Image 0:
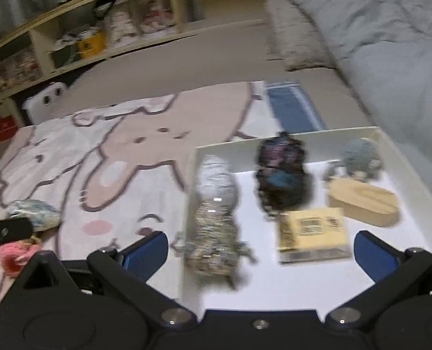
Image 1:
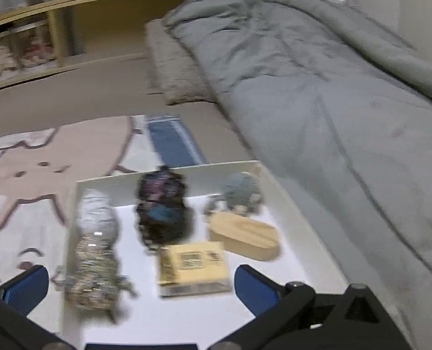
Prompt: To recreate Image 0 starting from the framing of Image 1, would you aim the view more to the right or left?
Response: Left.

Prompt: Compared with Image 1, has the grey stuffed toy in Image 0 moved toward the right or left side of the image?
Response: Right.

